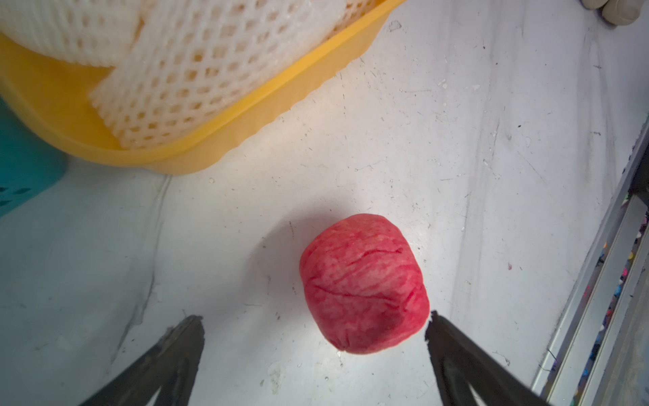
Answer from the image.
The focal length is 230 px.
| TCP to the bare apple along tool axis | 1.9 centimeters |
| EE-frame vertical error the bare apple | Up 0.5 centimeters |
| the bare apple lateral side | Right |
